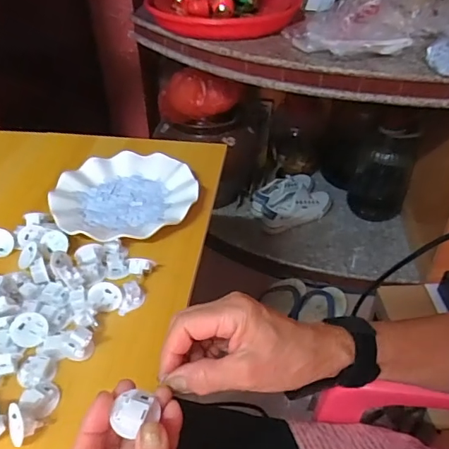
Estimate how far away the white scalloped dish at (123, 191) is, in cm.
60.9
